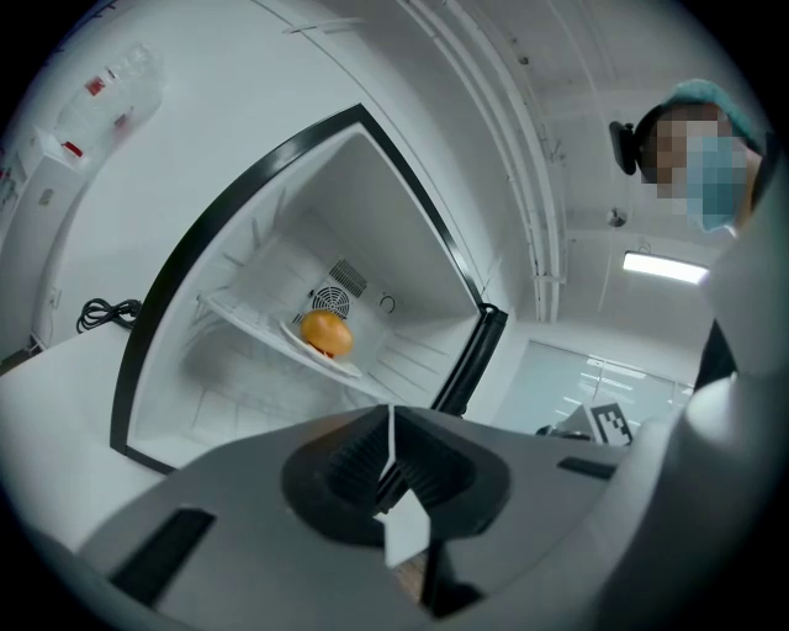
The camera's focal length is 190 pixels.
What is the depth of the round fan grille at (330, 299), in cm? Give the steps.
Real span ≈ 7.9 cm
Edge pixels: (314, 294), (349, 306)
Span in the image = √((349 - 314)² + (306 - 294)²) = 37 px
Distance from the camera = focal length × real span / span in the image = 190 × 7.9 / 37 = 40.6 cm
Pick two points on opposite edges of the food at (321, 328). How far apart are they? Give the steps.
Real span ≈ 9.0 cm
Edge pixels: (303, 318), (352, 347)
Span in the image = √((352 - 303)² + (347 - 318)²) = 57 px
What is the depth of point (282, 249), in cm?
30.3
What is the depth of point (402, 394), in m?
0.358
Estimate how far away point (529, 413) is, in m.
2.066
